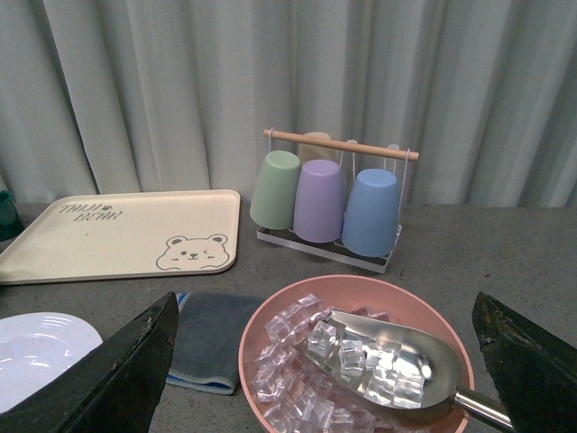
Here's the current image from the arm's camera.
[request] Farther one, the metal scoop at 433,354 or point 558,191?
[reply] point 558,191
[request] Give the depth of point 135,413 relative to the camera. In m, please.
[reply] 0.077 meters
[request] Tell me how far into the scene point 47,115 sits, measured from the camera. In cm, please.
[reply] 65.0 centimeters
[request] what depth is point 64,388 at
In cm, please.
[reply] 6.4 centimeters
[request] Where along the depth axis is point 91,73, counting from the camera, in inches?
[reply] 23.8 inches
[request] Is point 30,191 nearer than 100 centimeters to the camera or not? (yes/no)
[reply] yes
